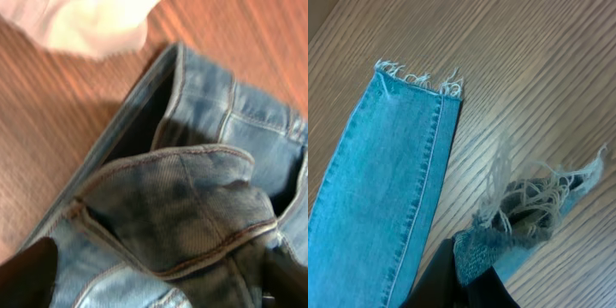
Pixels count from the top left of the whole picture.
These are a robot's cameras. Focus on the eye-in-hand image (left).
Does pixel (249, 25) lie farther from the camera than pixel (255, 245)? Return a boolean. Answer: True
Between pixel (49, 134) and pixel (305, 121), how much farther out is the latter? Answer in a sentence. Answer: The additional distance from the camera to pixel (305, 121), beyond pixel (49, 134), is 3.5 cm.
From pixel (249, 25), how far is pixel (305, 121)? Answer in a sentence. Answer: The distance separating pixel (249, 25) and pixel (305, 121) is roughly 7.7 cm.
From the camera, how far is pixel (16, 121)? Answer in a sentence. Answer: The camera's distance to pixel (16, 121) comes out to 15.2 cm.
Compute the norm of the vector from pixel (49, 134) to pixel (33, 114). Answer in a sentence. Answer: The vector from pixel (49, 134) to pixel (33, 114) has a length of 1.4 cm.
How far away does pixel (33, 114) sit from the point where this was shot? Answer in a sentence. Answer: Seen from the camera, pixel (33, 114) lies at a depth of 15.3 cm.
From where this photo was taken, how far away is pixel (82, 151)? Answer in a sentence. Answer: The estimated depth of pixel (82, 151) from the camera is 16.3 cm.
